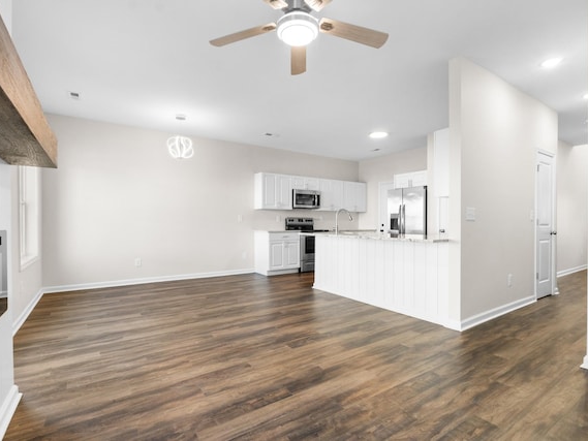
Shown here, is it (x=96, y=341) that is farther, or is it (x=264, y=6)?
(x=96, y=341)

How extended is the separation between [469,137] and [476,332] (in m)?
1.88

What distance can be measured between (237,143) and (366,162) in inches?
134

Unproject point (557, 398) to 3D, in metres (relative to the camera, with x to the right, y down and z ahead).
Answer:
(1.59, 1.07, 1.91)

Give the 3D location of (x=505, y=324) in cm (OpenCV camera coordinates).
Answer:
(215, 106, 320)

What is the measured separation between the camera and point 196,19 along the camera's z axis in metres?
2.43

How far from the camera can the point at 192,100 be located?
4047 millimetres

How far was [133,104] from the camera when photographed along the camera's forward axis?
13.7 ft

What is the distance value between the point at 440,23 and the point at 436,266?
2.21 m

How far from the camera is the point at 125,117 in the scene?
4.67 meters

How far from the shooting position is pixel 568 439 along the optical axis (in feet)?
5.08

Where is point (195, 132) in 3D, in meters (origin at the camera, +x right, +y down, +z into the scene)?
(-1.74, -1.56, 5.53)

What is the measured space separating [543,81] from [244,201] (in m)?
4.86

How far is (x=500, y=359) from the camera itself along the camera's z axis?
2414mm

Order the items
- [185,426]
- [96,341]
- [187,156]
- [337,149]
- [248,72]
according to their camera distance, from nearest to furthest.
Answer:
[185,426], [96,341], [248,72], [187,156], [337,149]

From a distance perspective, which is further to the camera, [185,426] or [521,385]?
[521,385]

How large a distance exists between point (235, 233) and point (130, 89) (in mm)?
3192

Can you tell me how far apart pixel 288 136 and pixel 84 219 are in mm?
3642

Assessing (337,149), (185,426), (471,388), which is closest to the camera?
(185,426)

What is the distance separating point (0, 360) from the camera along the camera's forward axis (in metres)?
1.58

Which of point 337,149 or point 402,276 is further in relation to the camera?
point 337,149

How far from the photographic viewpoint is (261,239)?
622cm

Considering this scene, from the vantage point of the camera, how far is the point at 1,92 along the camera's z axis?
0.67 m
